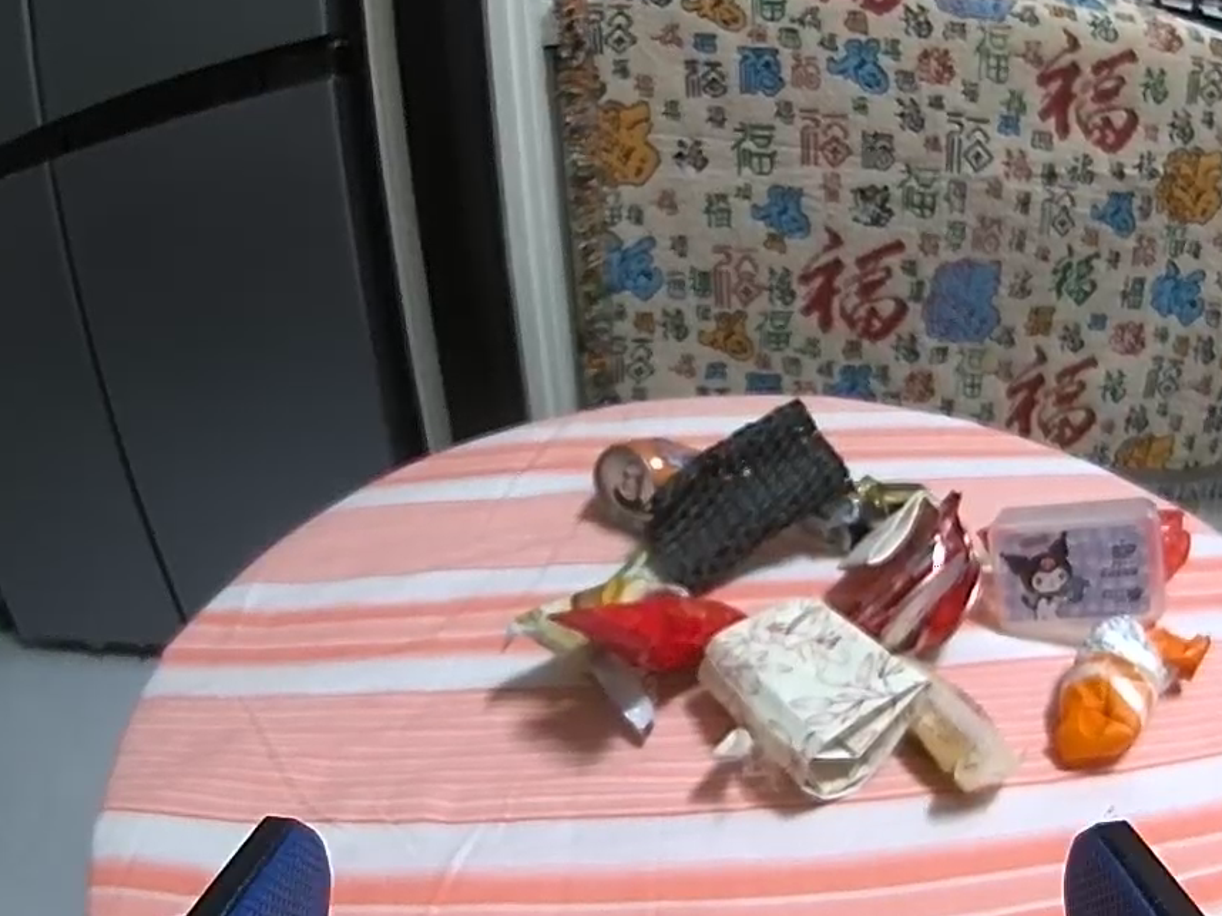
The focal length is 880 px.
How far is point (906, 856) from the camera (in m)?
0.318
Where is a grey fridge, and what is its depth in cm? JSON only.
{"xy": [117, 126], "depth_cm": 76.1}
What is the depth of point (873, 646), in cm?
36.4
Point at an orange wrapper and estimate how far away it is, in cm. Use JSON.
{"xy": [1130, 665], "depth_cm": 35.8}
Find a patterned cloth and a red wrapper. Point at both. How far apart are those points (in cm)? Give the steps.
Patterned cloth: pixel (1074, 222), depth ~ 84.3 cm
Red wrapper: pixel (909, 601), depth ~ 39.3 cm
Gap in the image plane ~ 50.3 cm
Depth gap = 84.3 - 39.3 = 45.0 cm
Distance = sqrt(gap in the image plane**2 + depth gap**2) = sqrt(50.3**2 + 45.0**2) = 67.5 cm
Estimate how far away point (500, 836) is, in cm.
33.4
